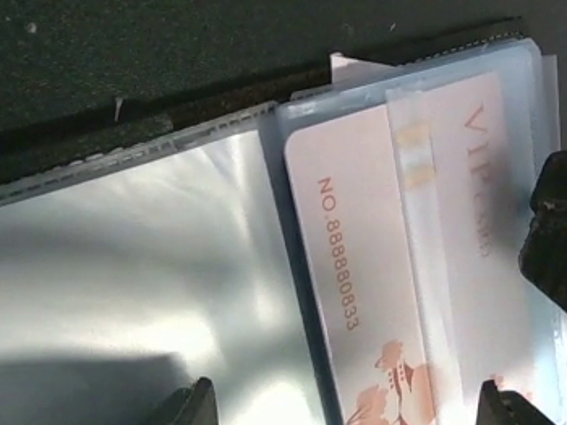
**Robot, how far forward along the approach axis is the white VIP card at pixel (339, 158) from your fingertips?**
2.5 centimetres.

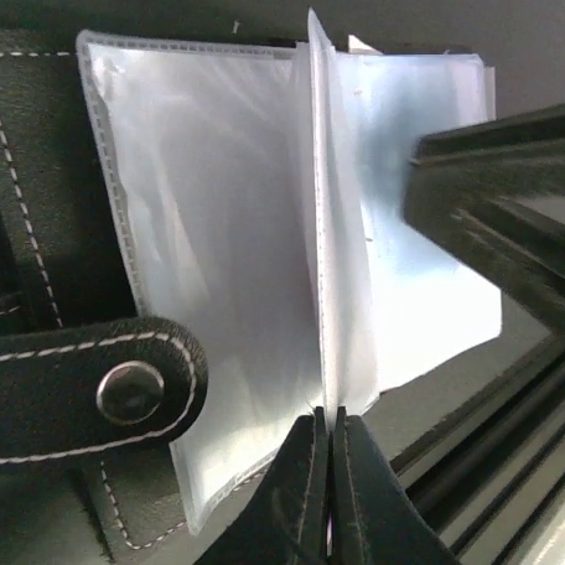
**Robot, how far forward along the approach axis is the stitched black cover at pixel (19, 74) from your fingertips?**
1.7 centimetres.

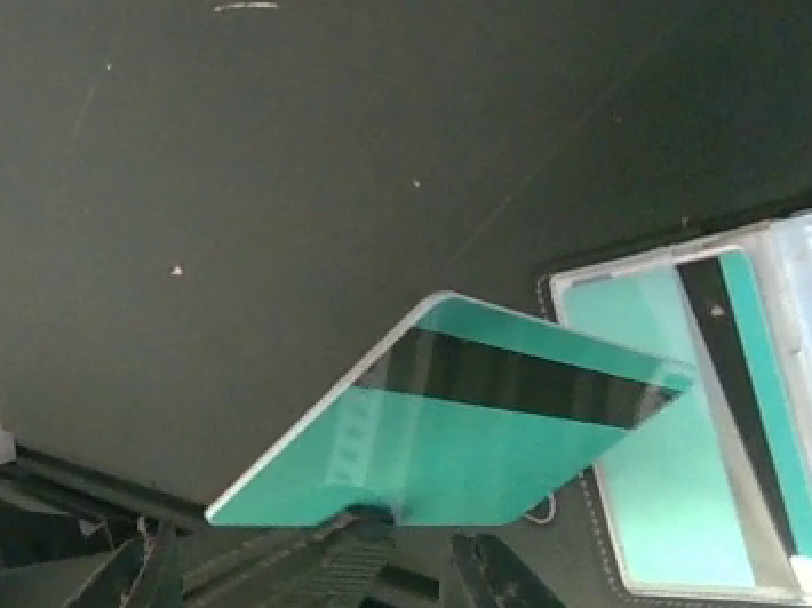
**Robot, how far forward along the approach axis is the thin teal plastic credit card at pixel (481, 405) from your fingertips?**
4.3 centimetres.

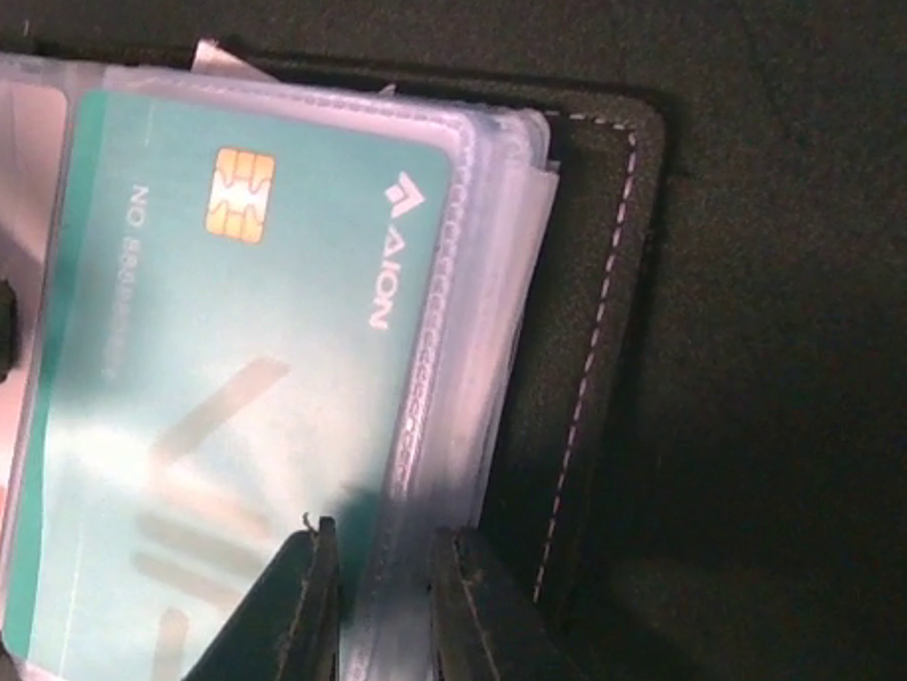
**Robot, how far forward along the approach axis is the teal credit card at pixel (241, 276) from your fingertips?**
1.9 centimetres.

